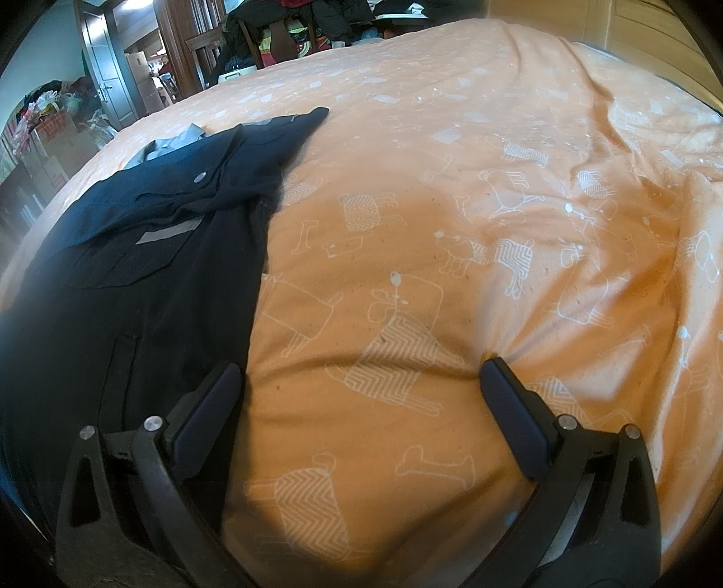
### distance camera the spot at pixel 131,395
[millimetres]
101

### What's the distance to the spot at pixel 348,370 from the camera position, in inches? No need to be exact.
4

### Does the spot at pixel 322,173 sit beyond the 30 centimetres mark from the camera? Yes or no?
no

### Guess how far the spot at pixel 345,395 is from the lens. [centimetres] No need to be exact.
10

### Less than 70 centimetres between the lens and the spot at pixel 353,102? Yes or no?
yes

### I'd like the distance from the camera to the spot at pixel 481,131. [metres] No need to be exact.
0.21

